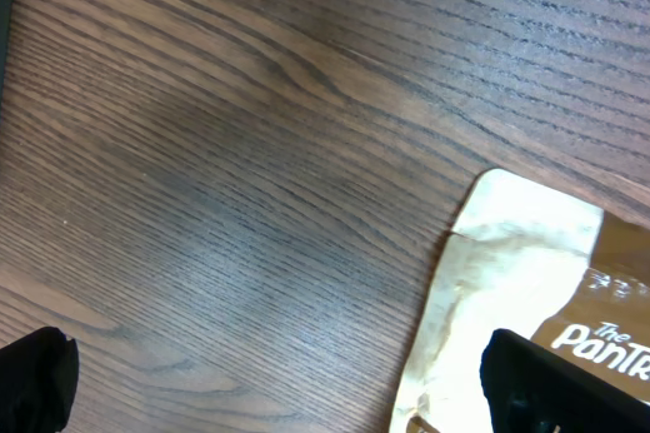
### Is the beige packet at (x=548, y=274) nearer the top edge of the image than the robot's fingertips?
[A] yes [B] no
A

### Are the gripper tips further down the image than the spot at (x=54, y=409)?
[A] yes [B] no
B

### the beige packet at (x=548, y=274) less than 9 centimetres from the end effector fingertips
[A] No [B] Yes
A

